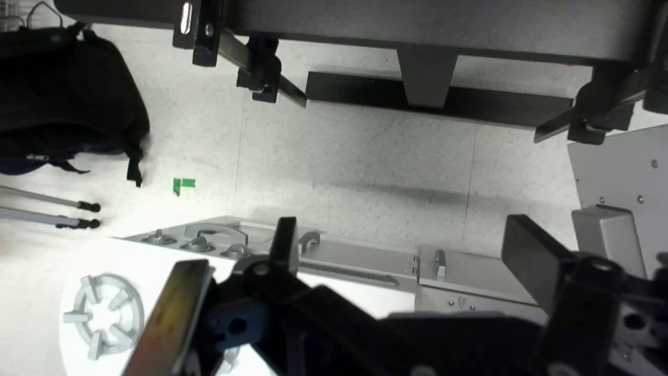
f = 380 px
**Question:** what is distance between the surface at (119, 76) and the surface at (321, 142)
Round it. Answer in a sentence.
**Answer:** Between the surface at (119, 76) and the surface at (321, 142), the distance is 0.60 meters.

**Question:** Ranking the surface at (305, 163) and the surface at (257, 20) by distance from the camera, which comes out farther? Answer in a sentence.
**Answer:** Looking at the surface at (305, 163) and the surface at (257, 20), the one further back is the surface at (305, 163).

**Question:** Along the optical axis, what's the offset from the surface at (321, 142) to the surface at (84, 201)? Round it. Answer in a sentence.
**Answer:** The range offset of the surface at (84, 201) beyond the surface at (321, 142) is 0.16 meters.

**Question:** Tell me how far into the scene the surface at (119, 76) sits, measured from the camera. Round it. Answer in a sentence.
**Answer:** The z-distance from the camera to the surface at (119, 76) is 1.07 meters.

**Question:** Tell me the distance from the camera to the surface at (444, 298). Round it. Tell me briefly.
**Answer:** The surface at (444, 298) sits 0.51 meters from the camera.

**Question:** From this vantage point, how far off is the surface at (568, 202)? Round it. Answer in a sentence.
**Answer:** Measured from the camera, the surface at (568, 202) is 0.89 meters away.

